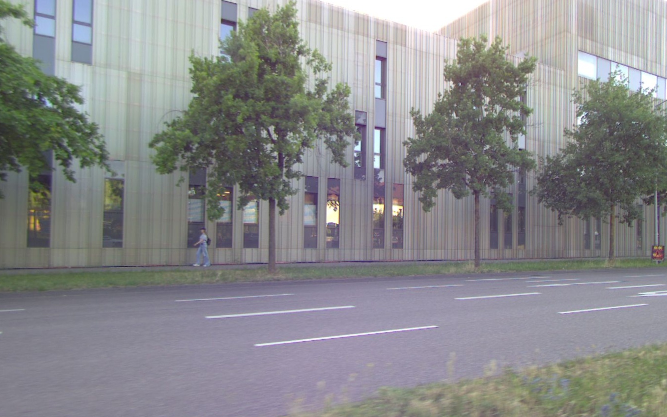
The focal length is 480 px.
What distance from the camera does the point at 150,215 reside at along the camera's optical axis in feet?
72.9

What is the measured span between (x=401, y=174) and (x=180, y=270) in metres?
15.9

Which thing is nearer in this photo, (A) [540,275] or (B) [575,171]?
(A) [540,275]

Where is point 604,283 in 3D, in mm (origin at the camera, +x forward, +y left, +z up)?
(14291, -8349, -2213)

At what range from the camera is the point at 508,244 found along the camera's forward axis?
106 ft

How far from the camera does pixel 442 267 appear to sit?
64.4ft

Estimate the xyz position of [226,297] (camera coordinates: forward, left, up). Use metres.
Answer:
(11.54, 2.51, -2.03)

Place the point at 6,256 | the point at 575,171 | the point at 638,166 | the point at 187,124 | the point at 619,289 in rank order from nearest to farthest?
the point at 619,289 → the point at 187,124 → the point at 6,256 → the point at 638,166 → the point at 575,171

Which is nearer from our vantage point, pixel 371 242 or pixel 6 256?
pixel 6 256

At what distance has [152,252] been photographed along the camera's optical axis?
874 inches

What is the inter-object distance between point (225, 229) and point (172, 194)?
2863 mm

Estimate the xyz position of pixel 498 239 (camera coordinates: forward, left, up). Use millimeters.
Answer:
(31899, -11151, -1999)

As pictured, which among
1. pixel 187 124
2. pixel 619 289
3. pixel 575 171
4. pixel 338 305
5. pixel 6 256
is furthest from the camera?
pixel 575 171

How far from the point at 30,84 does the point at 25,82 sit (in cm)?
16

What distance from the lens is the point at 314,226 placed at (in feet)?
84.4

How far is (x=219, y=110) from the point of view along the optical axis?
17097 mm

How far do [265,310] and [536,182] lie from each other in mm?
22967

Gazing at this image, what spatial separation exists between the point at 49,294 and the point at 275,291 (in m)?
5.58

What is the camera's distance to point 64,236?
20733 mm

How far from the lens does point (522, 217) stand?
32.9 meters

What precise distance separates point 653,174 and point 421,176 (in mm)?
16632

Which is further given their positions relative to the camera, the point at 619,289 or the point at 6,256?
the point at 6,256

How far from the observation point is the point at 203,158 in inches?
773
